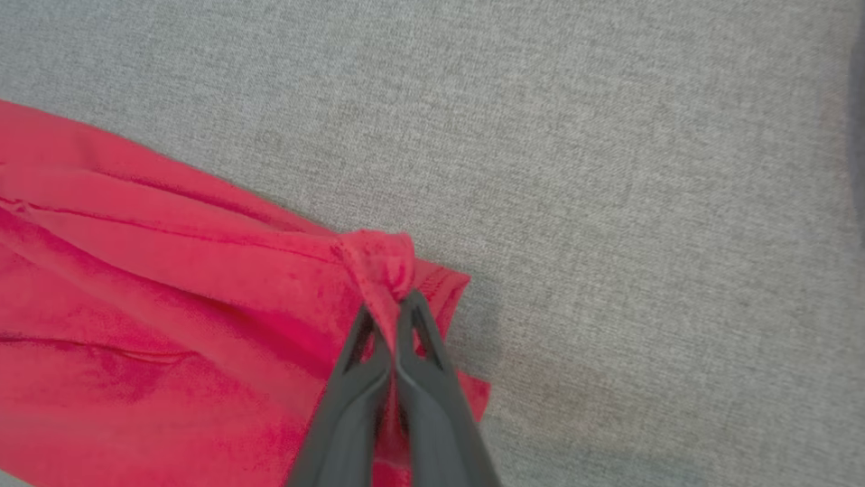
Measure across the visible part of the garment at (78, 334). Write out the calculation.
True span ~ 14.8 cm
Endpoints: (28, 481), (143, 147)
Apparent span = sqrt((143 - 28)**2 + (481 - 147)**2) = 353 px
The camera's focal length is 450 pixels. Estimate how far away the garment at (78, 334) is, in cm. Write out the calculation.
Distance from the camera = focal length * true span / apparent span = 450 * 14.8 / 353 = 18.9 cm
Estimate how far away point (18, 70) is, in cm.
21.5
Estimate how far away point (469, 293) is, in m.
0.15
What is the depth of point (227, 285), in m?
0.15
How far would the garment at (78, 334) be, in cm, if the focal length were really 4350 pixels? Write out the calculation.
Distance from the camera = focal length * true span / apparent span = 4350 * 14.8 / 353 = 182.4 cm
